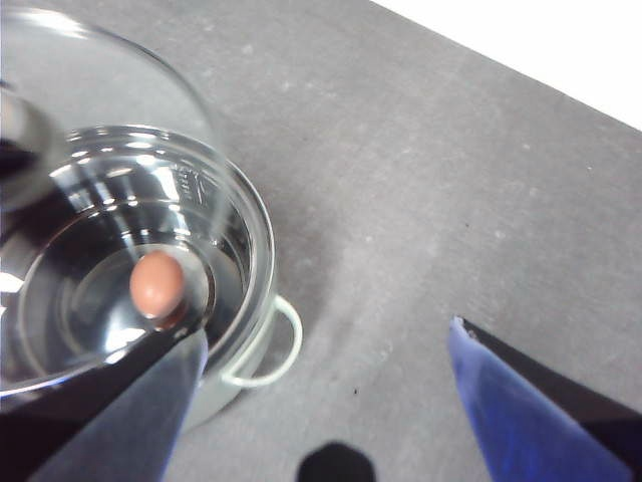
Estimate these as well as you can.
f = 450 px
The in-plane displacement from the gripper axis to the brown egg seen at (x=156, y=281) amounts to 14.1 centimeters to the left and 9.5 centimeters down.
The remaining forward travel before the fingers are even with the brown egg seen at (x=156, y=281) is 22.1 centimeters.
